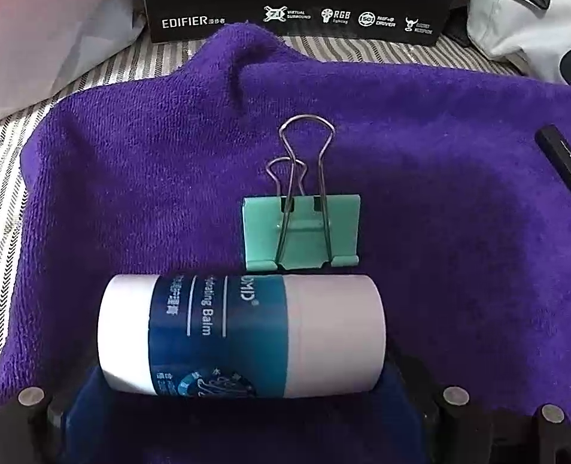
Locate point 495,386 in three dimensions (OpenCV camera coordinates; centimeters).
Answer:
(8.5, 6.0, 11.9)

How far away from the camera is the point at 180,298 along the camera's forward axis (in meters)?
0.090

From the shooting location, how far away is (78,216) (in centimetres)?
11.6

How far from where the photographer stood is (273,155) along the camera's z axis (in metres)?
0.158

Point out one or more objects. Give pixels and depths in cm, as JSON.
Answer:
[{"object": "balm tube", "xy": [242, 336], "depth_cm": 8.7}, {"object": "binder clip", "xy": [301, 231], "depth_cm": 12.8}]

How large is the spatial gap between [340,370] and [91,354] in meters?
0.066

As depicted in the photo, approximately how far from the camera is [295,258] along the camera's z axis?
13.1 centimetres

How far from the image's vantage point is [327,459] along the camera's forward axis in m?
0.103

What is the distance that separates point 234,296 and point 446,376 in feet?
0.286

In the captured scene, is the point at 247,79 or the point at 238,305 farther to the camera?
the point at 247,79

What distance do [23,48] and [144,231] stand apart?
0.117 m

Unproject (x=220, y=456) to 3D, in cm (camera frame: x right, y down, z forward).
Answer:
(-1.9, 7.1, 10.0)

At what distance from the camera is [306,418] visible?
0.109 meters

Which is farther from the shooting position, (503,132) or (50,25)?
(503,132)

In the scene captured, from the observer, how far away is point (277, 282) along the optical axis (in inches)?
3.89

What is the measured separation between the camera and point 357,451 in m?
0.105

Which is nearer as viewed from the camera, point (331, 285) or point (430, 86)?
point (331, 285)

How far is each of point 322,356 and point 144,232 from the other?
0.278 feet
